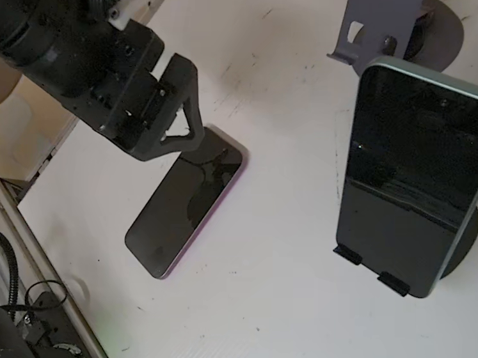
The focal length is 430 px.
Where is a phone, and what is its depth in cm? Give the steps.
Position in the image: (198, 181)
Opposite edges: (140, 261), (226, 139)
Apparent size = sqrt((226 - 140)^2 + (261 - 139)^2) = 149 px
Real size: about 14.6 cm
Distance from the camera = focal length * real size / apparent size = 430 * 14.6 / 149 = 42.1 cm
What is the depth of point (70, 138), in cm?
56.5
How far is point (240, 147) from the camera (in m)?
0.431
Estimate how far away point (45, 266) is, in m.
0.529
